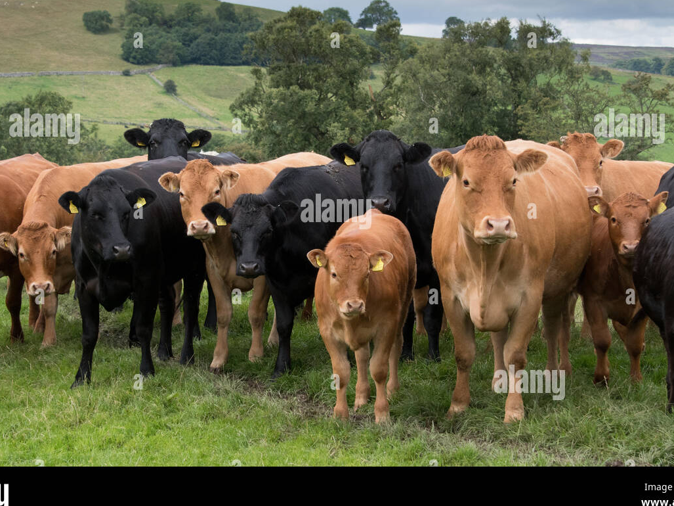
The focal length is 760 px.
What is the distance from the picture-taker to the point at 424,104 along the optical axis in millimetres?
44823

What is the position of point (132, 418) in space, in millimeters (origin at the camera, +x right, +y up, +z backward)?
(-1873, -1515, -6934)

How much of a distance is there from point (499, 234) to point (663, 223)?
7.07 ft

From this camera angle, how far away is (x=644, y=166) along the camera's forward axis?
1122 centimetres

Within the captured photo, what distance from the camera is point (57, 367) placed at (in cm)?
874

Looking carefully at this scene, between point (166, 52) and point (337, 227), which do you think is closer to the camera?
point (337, 227)

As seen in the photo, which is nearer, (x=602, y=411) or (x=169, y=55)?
(x=602, y=411)

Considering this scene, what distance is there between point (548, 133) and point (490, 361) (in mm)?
36024

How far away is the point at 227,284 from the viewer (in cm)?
909

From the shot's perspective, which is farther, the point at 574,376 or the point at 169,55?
the point at 169,55

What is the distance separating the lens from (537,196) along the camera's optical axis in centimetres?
721

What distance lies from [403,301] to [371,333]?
2.59ft

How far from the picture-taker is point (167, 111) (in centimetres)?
6185

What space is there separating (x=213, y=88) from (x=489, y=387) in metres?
66.0

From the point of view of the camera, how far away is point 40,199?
9.30m

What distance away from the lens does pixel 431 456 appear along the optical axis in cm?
584

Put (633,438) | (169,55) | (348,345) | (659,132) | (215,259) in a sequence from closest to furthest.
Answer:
(633,438), (348,345), (215,259), (659,132), (169,55)

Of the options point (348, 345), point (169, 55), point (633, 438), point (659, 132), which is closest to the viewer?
point (633, 438)

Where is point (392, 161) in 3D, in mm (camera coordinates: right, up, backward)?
(644, 1071, -8822)

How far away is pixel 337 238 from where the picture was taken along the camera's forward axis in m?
7.30

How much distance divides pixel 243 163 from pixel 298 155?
92 centimetres
